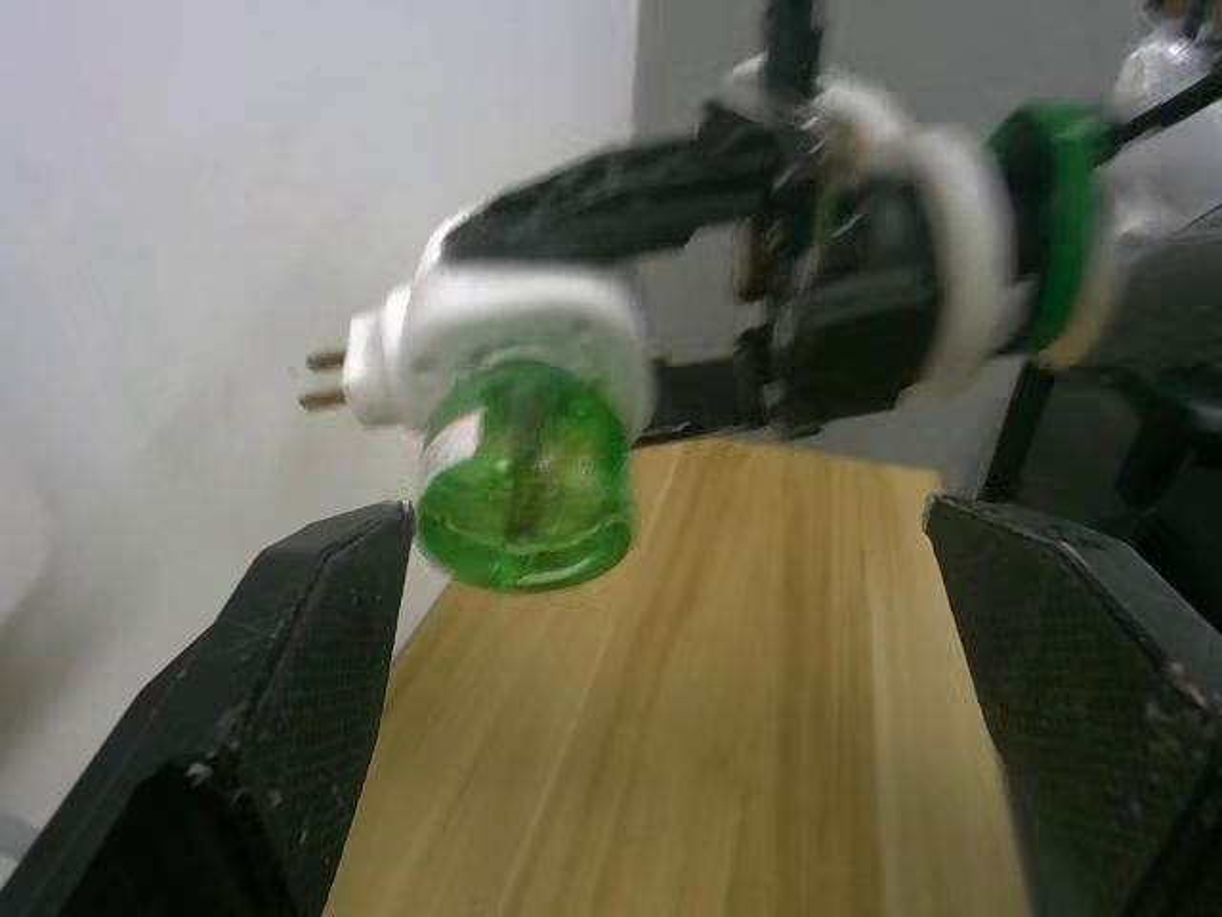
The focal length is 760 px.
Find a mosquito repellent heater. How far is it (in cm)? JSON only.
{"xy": [512, 344], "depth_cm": 13.2}
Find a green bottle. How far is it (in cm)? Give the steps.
Position in the image: (526, 480)
Endpoints: (524, 360), (524, 589)
Span in the image = 589 - 360 = 229 px
Physical span: about 3.9 cm
Depth = focal length * physical span / span in the image = 760 * 3.9 / 229 = 12.9 cm
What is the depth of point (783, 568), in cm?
47.8
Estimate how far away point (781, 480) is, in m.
0.566
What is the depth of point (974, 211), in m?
0.153
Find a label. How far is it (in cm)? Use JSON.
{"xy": [453, 446], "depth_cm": 12.1}
